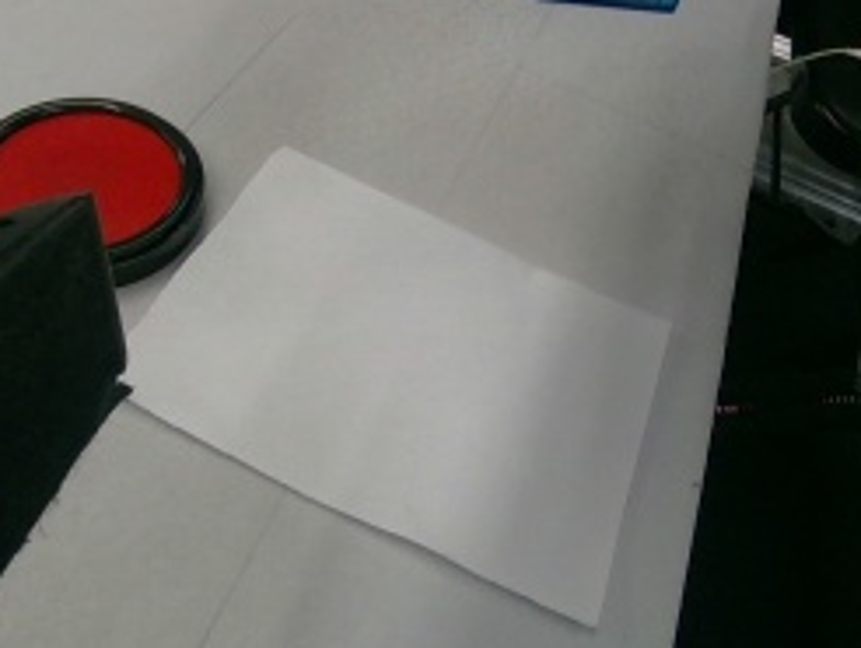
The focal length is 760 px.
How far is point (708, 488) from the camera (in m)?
0.251
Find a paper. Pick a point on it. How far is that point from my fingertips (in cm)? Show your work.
Where the fingertips would meet: pixel (474, 261), depth ≈ 10.8 cm
Paper: pixel (411, 373), depth ≈ 22.5 cm
Ahead = object depth − fingertip depth = 22.5 − 10.8 = 11.7 cm
Right of the fingertips ≈ -1.4 cm
Down from the fingertips ≈ 2.8 cm
Total distance = √(ahead² + right² + down²) = √(11.7² + (-1.4)² + 2.8²) = 12.1 cm
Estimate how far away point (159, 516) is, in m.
0.188
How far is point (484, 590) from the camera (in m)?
0.194
